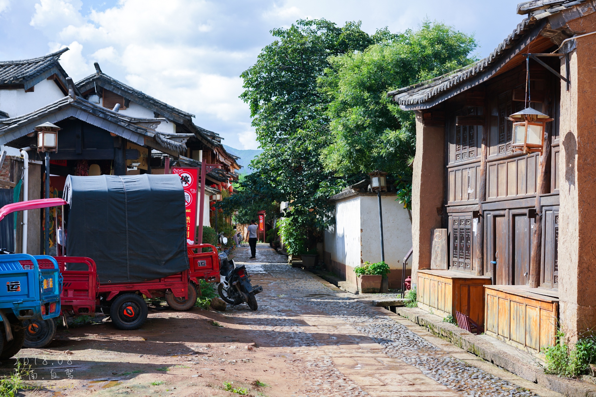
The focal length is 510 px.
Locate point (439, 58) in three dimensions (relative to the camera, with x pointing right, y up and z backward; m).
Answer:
(4.30, 4.26, -15.52)

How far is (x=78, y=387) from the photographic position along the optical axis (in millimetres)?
5094

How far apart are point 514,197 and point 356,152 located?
274 inches

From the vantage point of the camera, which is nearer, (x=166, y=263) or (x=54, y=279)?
(x=54, y=279)

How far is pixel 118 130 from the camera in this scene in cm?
1133

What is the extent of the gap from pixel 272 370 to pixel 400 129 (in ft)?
33.0

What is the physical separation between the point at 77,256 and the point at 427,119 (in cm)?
837

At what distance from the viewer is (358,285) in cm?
1591

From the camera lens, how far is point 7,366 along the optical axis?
599 centimetres

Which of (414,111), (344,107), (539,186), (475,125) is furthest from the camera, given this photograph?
(344,107)

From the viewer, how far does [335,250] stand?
68.5ft

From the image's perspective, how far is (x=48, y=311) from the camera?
6.80 meters

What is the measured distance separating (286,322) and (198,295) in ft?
7.13

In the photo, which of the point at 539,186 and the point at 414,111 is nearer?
the point at 539,186

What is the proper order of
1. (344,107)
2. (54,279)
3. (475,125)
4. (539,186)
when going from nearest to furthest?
(54,279), (539,186), (475,125), (344,107)

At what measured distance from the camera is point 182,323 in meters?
9.55

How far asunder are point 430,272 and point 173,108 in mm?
12958

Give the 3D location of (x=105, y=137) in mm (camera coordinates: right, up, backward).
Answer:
(-4374, 1401, -11656)

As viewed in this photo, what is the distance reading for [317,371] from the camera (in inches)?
280

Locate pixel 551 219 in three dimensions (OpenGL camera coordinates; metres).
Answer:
(4.07, -0.33, -8.24)

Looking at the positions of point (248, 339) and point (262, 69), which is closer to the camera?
point (248, 339)

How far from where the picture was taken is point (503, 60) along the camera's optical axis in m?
8.27

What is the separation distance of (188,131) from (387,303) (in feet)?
38.5
